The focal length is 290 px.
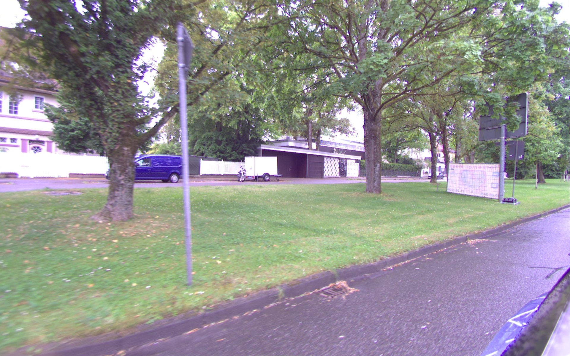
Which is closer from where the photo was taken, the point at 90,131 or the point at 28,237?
the point at 28,237

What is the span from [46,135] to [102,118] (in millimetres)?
23947

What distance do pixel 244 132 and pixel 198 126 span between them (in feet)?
15.8

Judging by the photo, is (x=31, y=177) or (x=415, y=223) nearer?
(x=415, y=223)

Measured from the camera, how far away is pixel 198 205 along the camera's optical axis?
30.9 feet

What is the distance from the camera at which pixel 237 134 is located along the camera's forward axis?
3150 centimetres

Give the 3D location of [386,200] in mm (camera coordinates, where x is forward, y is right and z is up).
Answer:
(12050, 4326, -1004)

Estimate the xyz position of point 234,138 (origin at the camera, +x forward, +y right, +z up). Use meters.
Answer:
(27.97, -4.40, 3.33)

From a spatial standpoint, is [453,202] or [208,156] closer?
[453,202]

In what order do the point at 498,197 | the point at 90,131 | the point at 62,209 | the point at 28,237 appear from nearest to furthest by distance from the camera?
the point at 28,237 < the point at 90,131 < the point at 62,209 < the point at 498,197

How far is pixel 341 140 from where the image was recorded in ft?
166

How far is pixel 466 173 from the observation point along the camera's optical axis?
16.9 meters

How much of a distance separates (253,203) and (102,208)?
4.82 metres

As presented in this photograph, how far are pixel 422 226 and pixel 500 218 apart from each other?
3697mm

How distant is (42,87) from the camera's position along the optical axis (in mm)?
8496

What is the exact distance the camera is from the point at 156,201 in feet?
31.7

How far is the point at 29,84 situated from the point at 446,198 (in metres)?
16.4

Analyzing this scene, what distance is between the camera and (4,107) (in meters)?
22.9

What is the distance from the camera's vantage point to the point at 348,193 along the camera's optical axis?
44.5 ft

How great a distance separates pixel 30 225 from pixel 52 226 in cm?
51

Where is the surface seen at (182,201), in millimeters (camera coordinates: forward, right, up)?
(10001, -3350, -884)

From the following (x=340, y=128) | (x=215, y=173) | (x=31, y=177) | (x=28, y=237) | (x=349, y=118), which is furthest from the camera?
(x=349, y=118)

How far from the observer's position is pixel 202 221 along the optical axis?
7.16 meters
